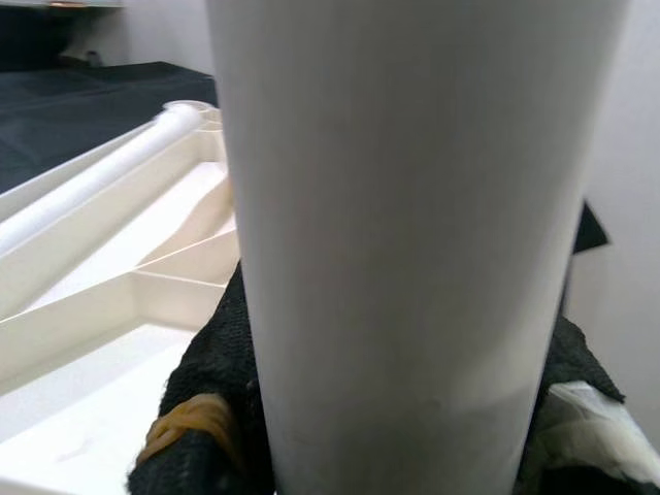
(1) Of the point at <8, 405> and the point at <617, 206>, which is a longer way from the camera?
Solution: My answer is the point at <617, 206>.
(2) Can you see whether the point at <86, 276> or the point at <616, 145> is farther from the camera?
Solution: the point at <616, 145>
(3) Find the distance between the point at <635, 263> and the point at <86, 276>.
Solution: Around 649 mm, point to point.
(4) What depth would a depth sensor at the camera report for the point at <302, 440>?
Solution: Roughly 58 mm from the viewpoint.
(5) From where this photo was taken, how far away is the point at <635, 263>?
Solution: It's roughly 571 mm from the lens.
